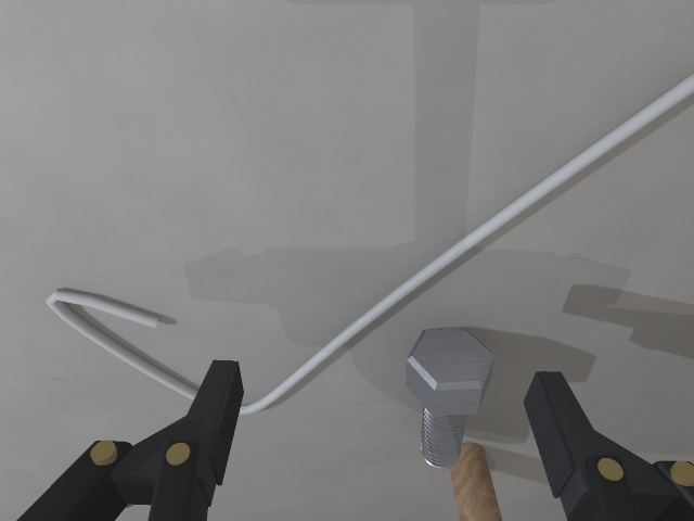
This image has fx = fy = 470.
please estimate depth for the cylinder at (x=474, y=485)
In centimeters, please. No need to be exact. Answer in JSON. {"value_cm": 24}
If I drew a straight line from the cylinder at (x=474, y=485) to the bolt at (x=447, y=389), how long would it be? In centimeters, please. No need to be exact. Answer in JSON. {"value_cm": 9}
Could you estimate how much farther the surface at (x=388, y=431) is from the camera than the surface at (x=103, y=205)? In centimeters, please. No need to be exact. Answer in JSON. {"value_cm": 9}
